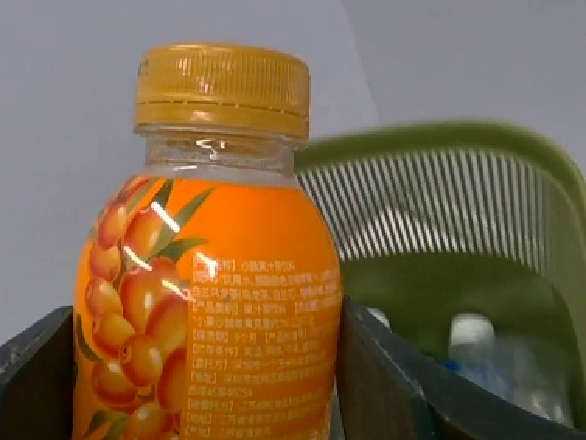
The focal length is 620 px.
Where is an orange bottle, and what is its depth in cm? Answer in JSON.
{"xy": [205, 303], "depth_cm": 11.5}
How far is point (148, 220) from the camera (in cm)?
12.2
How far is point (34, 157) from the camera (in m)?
0.535
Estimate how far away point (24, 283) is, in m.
0.582
